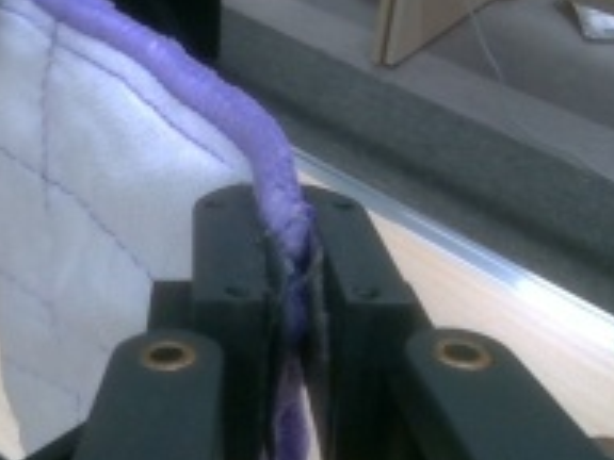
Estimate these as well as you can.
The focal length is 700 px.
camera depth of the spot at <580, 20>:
2070 millimeters
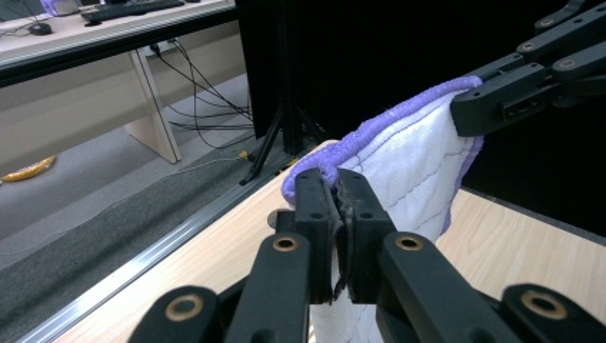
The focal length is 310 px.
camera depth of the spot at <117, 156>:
1794 millimeters
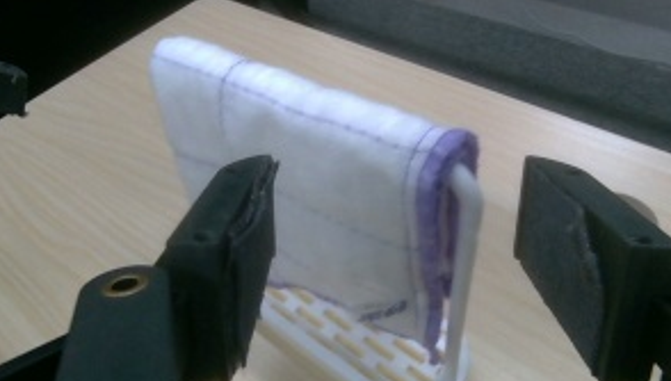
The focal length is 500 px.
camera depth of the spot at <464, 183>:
155 millimeters
